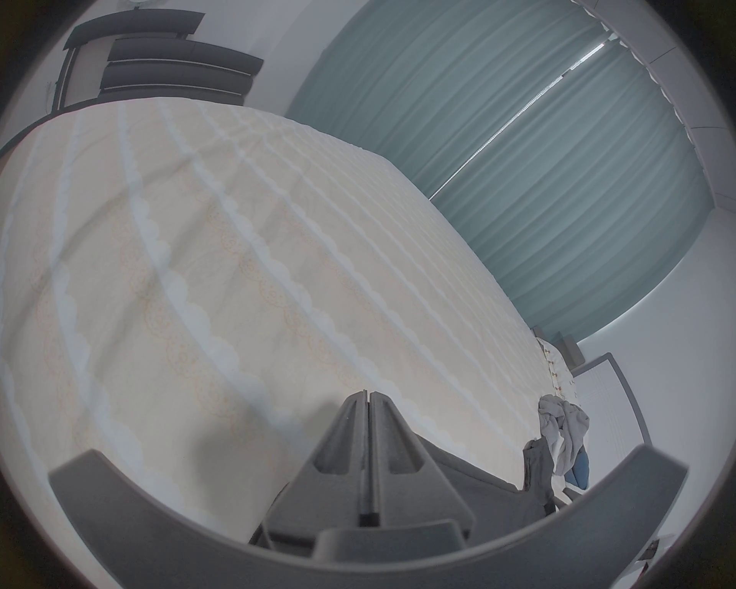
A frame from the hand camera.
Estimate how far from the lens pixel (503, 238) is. 1.218 m
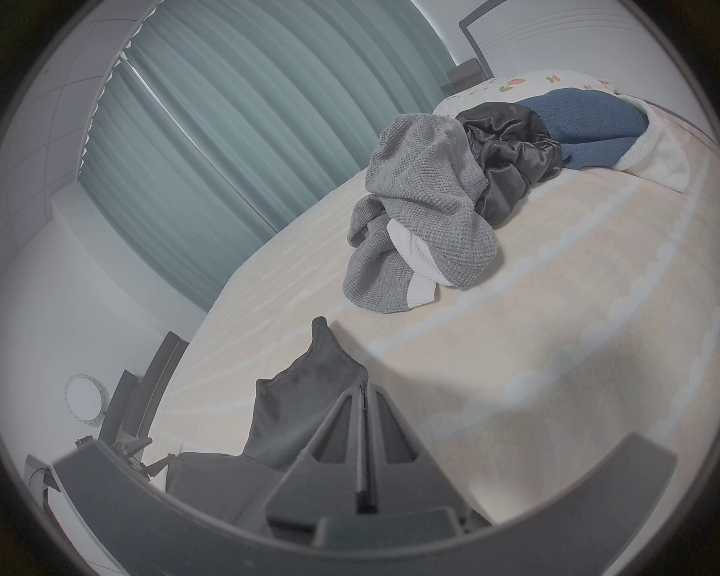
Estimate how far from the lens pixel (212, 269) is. 1.740 m
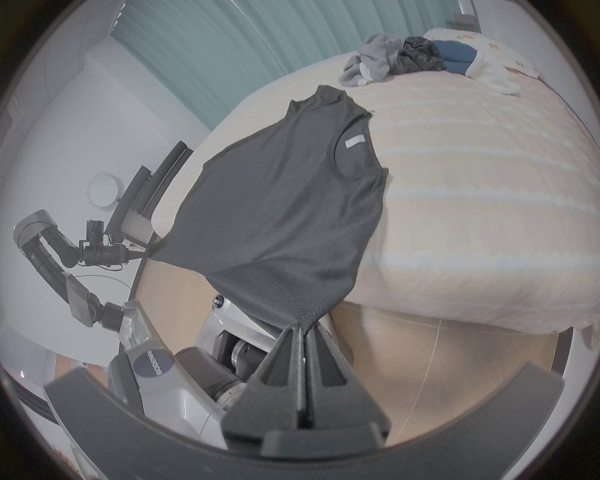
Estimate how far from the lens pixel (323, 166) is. 0.230 m
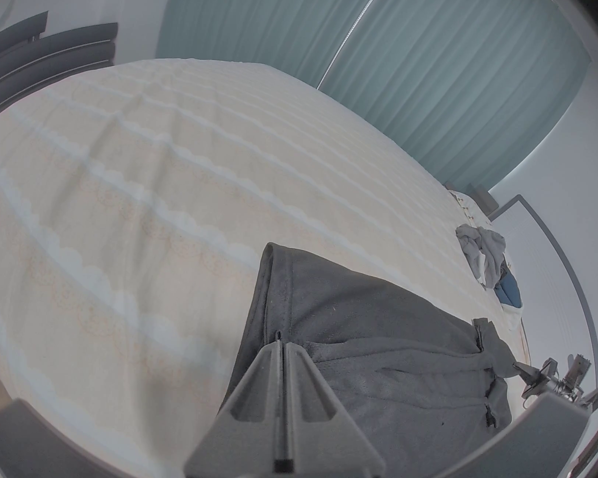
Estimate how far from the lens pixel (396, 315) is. 0.177 m
